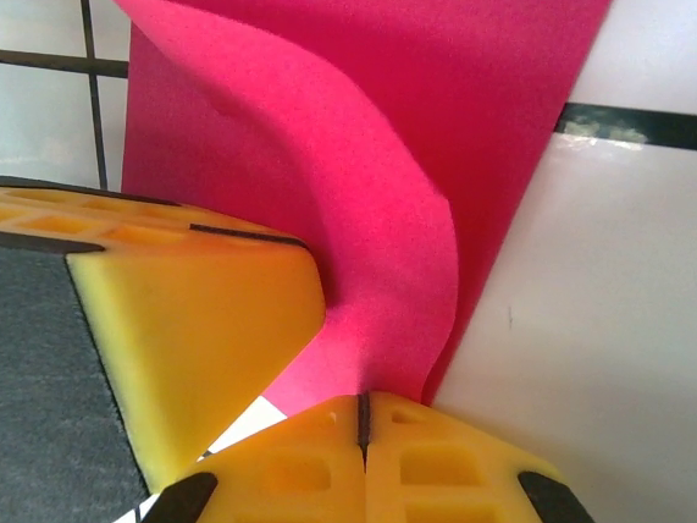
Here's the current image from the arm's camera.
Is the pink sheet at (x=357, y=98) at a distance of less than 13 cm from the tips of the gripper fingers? yes
